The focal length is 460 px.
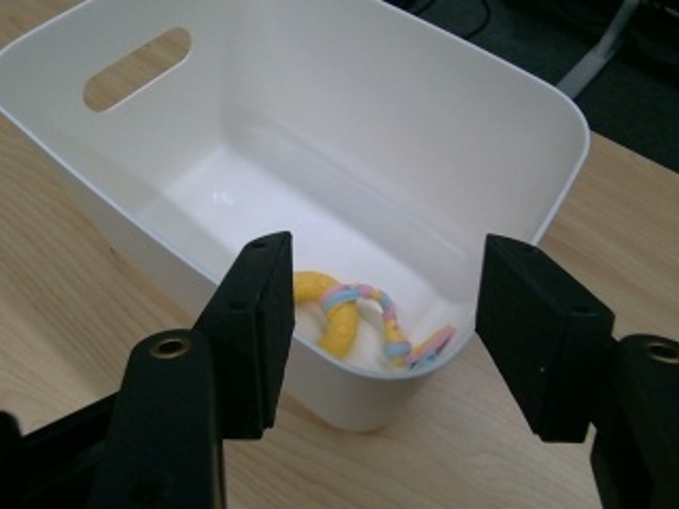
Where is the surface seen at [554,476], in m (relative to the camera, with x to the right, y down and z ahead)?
(0.130, 0.133, 0.273)

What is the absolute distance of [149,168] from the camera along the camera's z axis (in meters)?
0.347

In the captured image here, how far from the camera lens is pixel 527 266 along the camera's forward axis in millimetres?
88

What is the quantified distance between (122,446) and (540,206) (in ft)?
0.789

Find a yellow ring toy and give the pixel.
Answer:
(338, 312)

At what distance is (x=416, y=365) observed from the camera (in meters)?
0.290

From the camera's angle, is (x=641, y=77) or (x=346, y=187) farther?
(x=641, y=77)

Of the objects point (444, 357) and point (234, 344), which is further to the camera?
point (444, 357)

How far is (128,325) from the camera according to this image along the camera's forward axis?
31.3cm

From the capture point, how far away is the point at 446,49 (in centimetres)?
25.3

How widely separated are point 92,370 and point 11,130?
0.240m

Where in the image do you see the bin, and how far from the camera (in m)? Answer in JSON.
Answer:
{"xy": [346, 96], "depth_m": 0.327}

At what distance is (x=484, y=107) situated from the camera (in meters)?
0.259

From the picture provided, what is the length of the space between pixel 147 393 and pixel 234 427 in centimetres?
2.3

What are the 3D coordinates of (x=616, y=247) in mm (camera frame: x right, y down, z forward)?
(218, -6, 357)

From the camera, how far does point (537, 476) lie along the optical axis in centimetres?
27.2

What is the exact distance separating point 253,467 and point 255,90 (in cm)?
27.4

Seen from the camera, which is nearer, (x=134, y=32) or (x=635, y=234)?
(x=134, y=32)

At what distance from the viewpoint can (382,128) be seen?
324 mm
